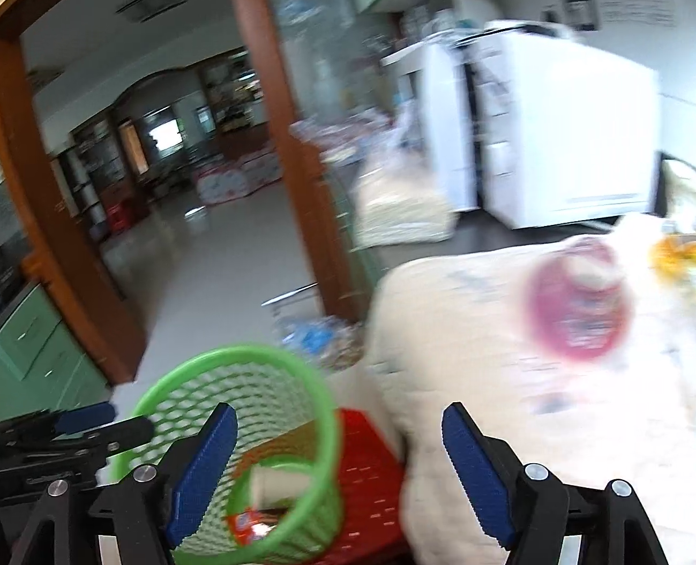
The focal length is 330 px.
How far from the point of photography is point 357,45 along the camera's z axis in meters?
0.944

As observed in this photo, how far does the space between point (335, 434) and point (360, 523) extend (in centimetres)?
25.3

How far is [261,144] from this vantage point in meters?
4.250

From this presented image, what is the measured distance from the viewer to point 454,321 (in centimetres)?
26.1

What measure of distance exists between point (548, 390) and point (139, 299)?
2.641m

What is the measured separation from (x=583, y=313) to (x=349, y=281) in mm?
1110

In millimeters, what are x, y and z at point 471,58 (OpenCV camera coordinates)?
(152, -282, 319)

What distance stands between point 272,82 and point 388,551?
3.932 feet

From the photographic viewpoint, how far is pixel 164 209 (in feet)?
15.046

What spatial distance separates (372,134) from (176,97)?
4745 millimetres

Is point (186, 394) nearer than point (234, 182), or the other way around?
point (186, 394)

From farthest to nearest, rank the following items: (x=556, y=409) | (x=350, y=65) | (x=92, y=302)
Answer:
(x=92, y=302) > (x=350, y=65) > (x=556, y=409)

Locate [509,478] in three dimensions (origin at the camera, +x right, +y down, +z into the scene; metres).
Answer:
(0.042, 0.048, 0.065)

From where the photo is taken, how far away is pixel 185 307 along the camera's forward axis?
191.3 centimetres

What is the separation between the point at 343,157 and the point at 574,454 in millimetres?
863

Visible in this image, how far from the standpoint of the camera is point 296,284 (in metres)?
1.852

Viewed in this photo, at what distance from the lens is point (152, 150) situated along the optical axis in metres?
4.308

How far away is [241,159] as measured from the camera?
153.91 inches

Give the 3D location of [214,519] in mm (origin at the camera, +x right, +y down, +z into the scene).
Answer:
(-195, 337, 357)

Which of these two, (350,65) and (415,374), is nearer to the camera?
(415,374)

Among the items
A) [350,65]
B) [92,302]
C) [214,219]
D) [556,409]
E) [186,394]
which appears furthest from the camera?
[214,219]

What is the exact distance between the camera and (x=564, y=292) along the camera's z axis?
0.264 m

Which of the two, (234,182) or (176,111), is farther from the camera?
(176,111)
